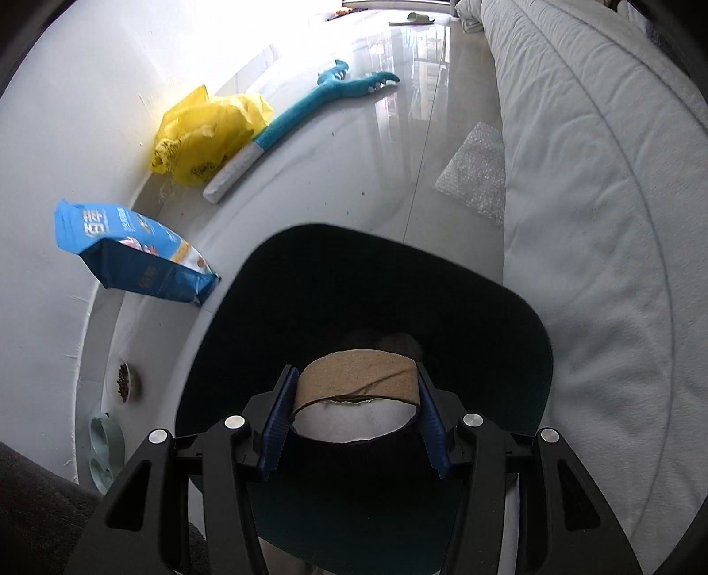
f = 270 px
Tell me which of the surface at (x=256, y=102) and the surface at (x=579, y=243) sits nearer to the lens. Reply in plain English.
The surface at (x=579, y=243), by the look of it.
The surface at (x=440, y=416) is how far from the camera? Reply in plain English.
Roughly 80 mm from the viewpoint.
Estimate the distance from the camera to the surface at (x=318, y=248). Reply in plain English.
185 mm or so.
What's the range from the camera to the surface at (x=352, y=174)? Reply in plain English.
It's roughly 536 mm from the lens.
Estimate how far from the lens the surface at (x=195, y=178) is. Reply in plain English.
It's roughly 565 mm from the lens.
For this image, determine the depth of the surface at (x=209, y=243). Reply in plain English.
550 mm, roughly.
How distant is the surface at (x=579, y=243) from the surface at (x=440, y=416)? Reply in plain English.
Roughly 125 mm in a straight line.
